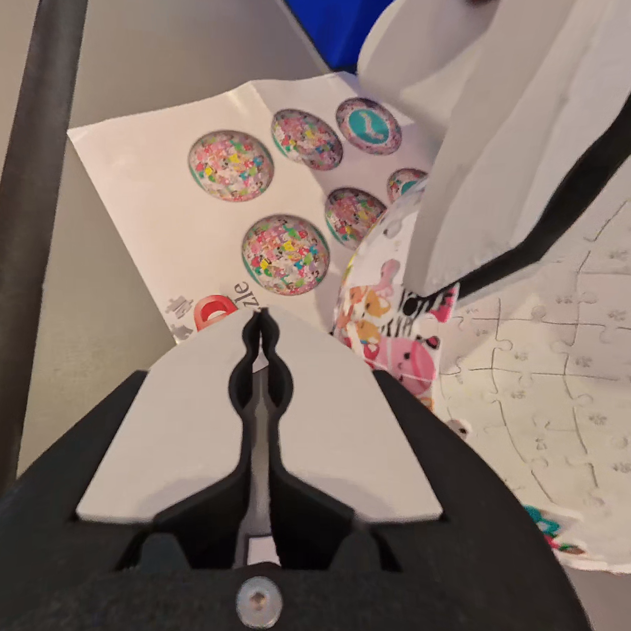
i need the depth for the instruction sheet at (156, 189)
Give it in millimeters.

Roughly 183 mm.

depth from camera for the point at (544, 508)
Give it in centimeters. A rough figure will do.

Roughly 9 cm.

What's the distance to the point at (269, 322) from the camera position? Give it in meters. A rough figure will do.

Roughly 0.11 m.

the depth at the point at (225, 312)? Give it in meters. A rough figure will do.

Roughly 0.17 m.

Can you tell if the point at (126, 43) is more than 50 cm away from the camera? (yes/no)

No.

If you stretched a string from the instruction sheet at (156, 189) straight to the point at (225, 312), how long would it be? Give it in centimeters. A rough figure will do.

Roughly 7 cm.

